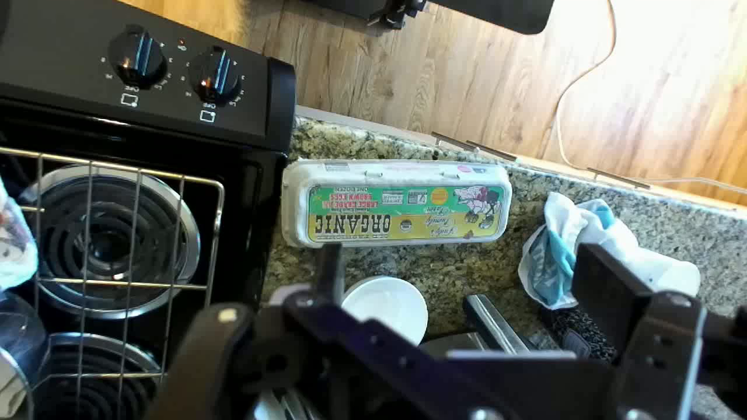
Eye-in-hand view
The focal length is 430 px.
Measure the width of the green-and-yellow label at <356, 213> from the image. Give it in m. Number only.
0.064
